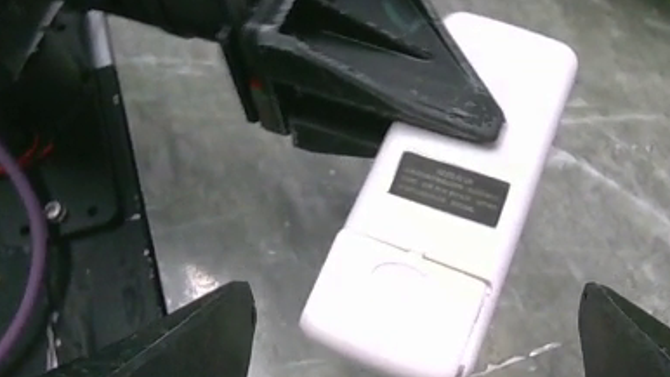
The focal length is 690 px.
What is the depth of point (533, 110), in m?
0.235
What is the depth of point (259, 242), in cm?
42.0
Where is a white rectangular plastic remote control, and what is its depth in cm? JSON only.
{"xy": [403, 297], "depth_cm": 20.6}
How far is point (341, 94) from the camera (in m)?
0.228
